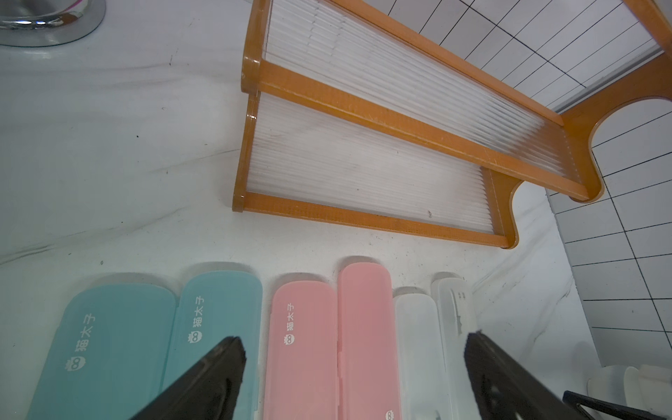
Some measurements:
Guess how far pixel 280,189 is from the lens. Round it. 30 centimetres.
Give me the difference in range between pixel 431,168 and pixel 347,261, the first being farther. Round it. 12 centimetres.
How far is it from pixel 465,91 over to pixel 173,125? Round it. 36 centimetres.
